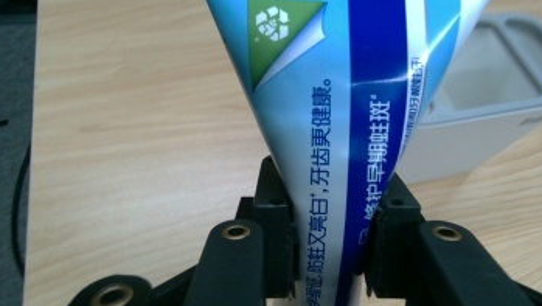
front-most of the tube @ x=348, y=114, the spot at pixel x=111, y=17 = tube @ x=348, y=114
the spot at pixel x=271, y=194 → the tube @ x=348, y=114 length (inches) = 1.1
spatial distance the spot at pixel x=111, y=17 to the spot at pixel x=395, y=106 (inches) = 14.4
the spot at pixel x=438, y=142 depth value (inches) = 8.1
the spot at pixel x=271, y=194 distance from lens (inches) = 3.2
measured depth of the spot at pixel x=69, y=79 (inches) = 12.3
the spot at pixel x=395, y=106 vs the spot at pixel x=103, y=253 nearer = spot at pixel x=395, y=106
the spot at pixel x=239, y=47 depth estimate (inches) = 2.6
